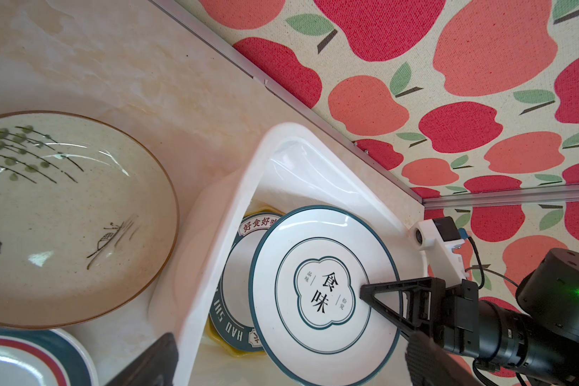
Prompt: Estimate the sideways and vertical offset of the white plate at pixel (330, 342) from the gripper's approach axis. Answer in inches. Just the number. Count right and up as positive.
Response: 1.4, -5.2

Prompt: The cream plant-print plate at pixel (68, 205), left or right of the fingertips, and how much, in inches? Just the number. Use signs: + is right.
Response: -8.6

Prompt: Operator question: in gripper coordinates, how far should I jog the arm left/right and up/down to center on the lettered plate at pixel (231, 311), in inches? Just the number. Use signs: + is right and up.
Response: -3.2, -6.4

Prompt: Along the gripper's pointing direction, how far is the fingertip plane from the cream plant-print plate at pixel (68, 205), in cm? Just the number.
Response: 14.4

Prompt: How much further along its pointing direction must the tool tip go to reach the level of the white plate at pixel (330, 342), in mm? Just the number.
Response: 94

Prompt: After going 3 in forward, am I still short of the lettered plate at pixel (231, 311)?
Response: Yes.

